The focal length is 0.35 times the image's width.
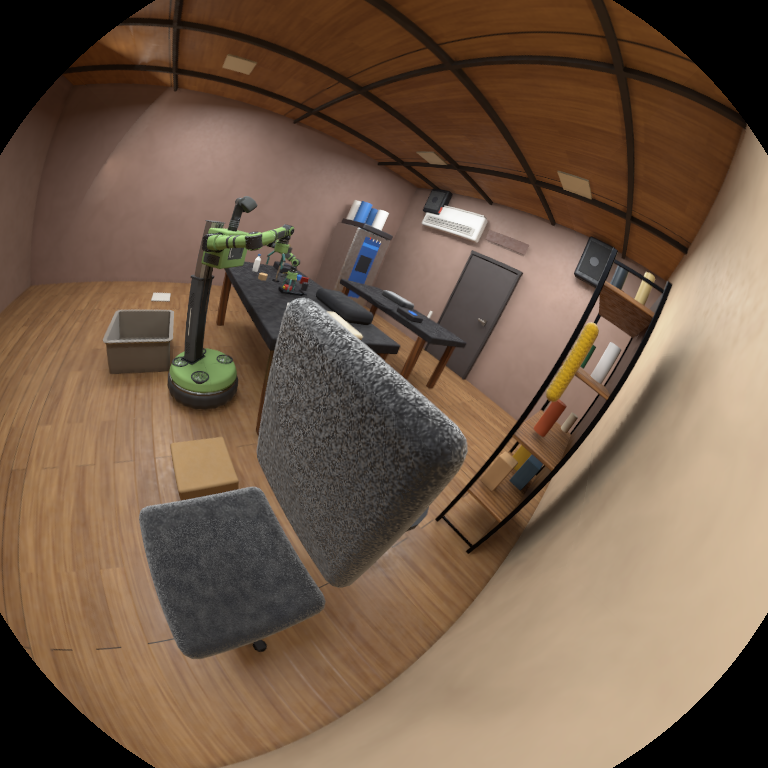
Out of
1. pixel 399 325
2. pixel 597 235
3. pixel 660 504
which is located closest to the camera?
pixel 660 504

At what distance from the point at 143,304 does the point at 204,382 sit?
7.330 feet

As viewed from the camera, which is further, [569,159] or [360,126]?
[360,126]

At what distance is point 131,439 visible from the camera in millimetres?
1117

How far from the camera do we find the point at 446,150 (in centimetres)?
259.6

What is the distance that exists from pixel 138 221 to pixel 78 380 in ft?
9.503

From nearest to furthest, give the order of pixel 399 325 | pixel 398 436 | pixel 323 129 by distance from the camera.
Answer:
pixel 398 436 < pixel 323 129 < pixel 399 325

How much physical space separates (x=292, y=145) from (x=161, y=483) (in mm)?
4840

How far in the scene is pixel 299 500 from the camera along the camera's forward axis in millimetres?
507

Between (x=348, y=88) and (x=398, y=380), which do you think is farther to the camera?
(x=348, y=88)

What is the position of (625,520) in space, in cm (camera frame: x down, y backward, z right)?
(43.1, -52.7, 76.3)

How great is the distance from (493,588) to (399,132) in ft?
15.647

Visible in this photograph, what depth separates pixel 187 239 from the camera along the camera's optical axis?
2978 millimetres

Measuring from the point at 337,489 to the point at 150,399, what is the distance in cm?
191.8

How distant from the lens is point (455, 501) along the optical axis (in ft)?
5.132

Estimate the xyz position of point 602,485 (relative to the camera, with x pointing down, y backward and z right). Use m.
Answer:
(0.508, -0.967, 1.093)

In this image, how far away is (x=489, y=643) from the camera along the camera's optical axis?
56.2cm

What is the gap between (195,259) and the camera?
3.265 meters

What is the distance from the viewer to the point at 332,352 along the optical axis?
395 mm

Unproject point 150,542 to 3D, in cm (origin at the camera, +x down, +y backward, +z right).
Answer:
(43.4, -44.6, -64.0)

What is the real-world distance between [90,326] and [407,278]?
5.404 m

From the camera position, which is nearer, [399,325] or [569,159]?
[569,159]

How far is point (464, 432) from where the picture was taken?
2.910 m
